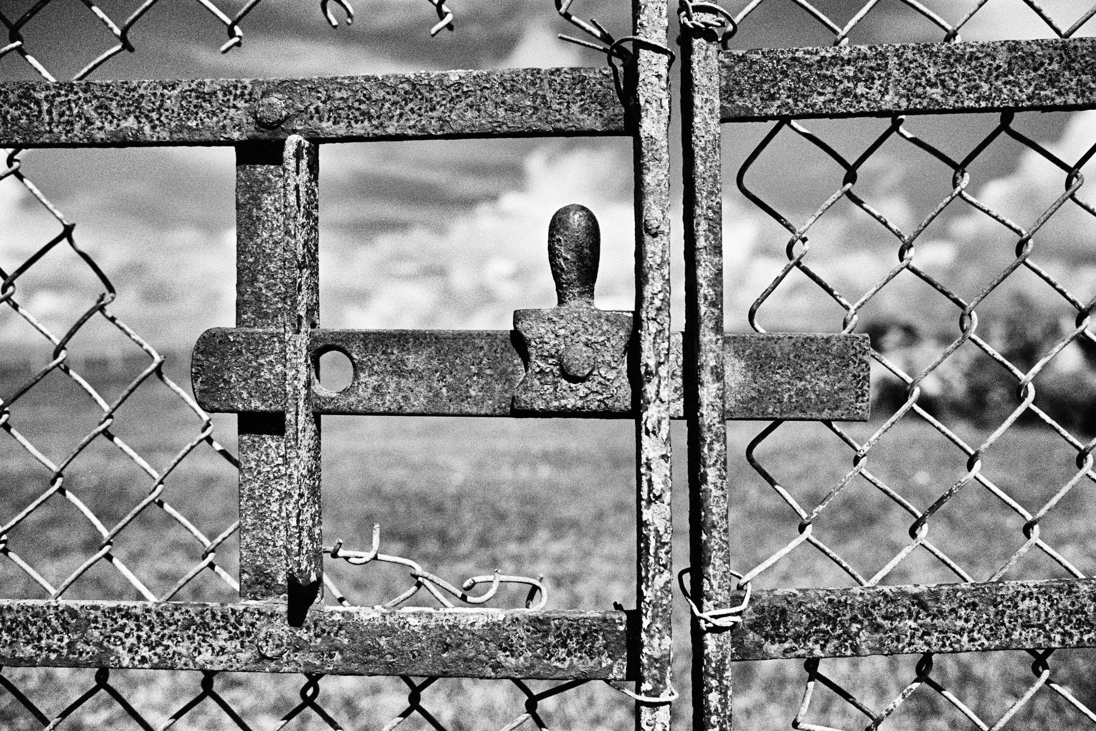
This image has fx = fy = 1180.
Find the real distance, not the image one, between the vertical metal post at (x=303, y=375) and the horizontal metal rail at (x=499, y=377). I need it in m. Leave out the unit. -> 0.121
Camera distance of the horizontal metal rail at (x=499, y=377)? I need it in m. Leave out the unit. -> 0.732
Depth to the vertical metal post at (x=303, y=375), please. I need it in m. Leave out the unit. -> 0.725
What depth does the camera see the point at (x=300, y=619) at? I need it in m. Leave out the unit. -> 0.737
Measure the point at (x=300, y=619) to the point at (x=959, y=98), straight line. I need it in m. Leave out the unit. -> 0.524
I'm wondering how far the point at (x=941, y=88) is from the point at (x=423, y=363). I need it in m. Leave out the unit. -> 0.366
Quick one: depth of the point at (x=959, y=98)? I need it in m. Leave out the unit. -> 0.732
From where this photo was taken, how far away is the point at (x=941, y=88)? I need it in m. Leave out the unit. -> 0.732
